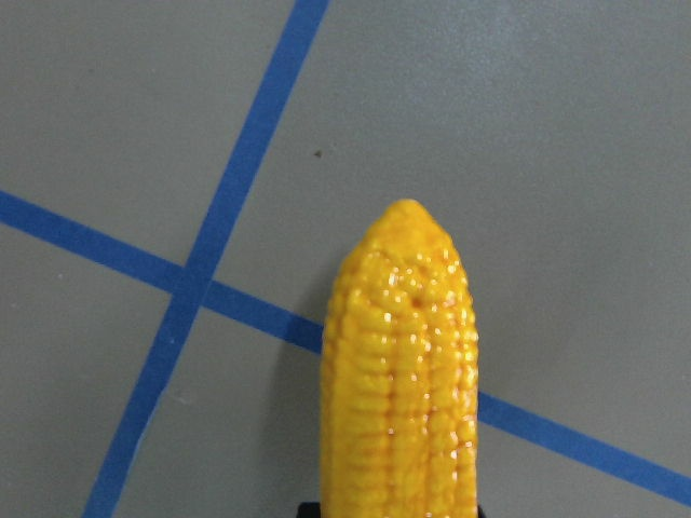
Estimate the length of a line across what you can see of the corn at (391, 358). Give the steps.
Actual size ~ 4.0 cm
Opposite edges: (323, 358), (476, 358)
Size in the image = 476 - 323 = 153 px
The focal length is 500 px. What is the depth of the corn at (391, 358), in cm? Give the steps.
Depth = focal length * actual size / size in the image = 500 * 4.0 / 153 = 13.1 cm
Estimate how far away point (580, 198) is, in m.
0.166
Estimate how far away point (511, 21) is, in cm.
16.0
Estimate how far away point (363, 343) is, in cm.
12.3
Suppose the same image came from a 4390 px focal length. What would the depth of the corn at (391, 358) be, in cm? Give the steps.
Depth = focal length * actual size / size in the image = 4390 * 4.0 / 153 = 114.8 cm
